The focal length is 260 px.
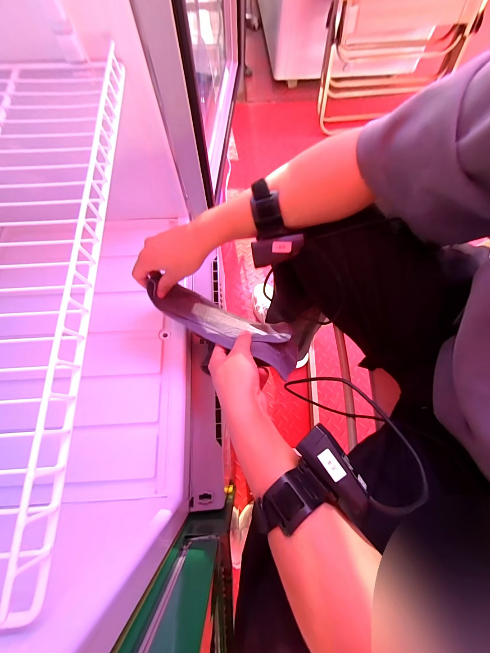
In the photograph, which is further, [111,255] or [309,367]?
[309,367]

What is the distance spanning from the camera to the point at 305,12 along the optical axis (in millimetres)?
1036

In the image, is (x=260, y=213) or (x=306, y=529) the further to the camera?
(x=260, y=213)

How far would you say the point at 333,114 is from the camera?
1.173 metres

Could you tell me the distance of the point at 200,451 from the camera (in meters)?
0.477

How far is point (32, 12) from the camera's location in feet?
0.873

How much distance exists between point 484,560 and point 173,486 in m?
0.367

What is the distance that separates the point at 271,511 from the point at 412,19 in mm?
1609

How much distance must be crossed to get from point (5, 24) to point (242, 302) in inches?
28.08

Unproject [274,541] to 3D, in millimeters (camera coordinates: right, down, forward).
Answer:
(25, 178, 215)

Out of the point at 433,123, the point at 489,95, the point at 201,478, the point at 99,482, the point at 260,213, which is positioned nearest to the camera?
the point at 489,95

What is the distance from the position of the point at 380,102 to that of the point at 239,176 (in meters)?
0.765

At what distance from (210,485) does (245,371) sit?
0.282m

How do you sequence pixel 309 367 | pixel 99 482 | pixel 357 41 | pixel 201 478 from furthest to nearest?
pixel 357 41 → pixel 309 367 → pixel 201 478 → pixel 99 482

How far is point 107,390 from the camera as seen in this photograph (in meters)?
0.447

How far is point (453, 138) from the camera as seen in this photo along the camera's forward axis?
0.735 ft

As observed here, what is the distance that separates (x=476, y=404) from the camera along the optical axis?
0.251 m

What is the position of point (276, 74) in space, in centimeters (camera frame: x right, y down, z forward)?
(14.9, -120.1, 123.4)

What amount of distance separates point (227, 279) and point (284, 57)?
1.092 m

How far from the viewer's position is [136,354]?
1.526ft

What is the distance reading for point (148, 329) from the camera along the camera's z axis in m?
0.482

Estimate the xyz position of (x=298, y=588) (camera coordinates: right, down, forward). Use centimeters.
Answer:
(3.9, 19.0, 18.8)
